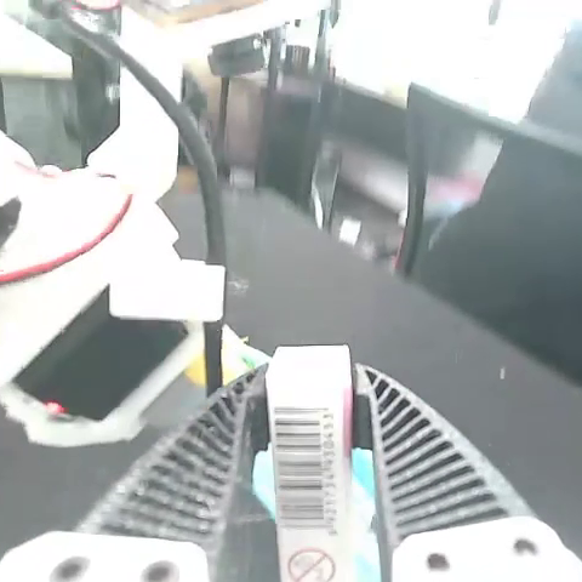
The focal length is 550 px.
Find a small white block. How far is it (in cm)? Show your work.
Pixel: (311, 450)
Edge pixels: (273, 463), (351, 463)
Size in pixels = 351 - 273 = 78 px
Actual size ≈ 1.7 cm
Distance from the camera = focal length * actual size / size in pixels = 550 * 1.7 / 78 = 12.0 cm
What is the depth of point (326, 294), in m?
0.558
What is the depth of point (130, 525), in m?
0.080
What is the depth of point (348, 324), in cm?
51.3
